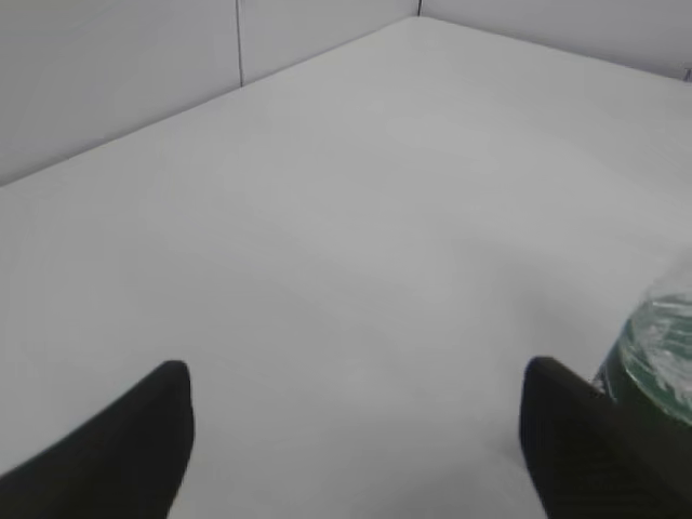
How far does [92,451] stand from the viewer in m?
0.082

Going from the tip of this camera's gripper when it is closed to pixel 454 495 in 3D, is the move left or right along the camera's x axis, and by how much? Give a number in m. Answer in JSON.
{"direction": "right", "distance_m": 0.049}

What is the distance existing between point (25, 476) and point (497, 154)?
517mm

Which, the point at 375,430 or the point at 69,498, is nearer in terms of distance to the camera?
the point at 69,498

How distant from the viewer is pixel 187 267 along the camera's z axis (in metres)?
0.373

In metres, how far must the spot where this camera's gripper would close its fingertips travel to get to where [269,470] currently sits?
0.166

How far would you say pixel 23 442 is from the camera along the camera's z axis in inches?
10.48

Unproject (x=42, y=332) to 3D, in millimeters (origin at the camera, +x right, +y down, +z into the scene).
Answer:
(-182, 54, 322)

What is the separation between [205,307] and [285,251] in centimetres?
7.7

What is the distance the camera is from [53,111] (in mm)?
460

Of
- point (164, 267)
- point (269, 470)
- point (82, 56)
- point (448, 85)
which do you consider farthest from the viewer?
point (448, 85)

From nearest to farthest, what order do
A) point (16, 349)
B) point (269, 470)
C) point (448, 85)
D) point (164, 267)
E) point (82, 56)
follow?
point (269, 470)
point (16, 349)
point (164, 267)
point (82, 56)
point (448, 85)

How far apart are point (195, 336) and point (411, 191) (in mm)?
235

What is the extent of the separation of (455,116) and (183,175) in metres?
0.311

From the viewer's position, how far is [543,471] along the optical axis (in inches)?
4.29

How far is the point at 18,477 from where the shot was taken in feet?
0.248

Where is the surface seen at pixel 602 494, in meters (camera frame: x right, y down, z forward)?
(0.041, 0.041, 0.087)

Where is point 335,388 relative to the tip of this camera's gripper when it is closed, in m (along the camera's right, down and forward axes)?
(-0.009, 0.048, 0.180)

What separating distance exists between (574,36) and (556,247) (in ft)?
1.607

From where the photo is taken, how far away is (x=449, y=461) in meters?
0.270

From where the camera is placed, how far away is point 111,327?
328 millimetres

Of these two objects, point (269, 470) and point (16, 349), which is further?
point (16, 349)

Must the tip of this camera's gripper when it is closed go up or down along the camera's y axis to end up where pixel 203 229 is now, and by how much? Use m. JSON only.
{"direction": "up", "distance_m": 0.045}

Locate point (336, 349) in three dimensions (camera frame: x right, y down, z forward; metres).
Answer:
(-0.006, 0.065, 0.322)

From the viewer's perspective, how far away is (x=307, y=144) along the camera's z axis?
0.528 m

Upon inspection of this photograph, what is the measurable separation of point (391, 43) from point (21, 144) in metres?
0.521

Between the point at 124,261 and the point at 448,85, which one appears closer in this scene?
the point at 124,261
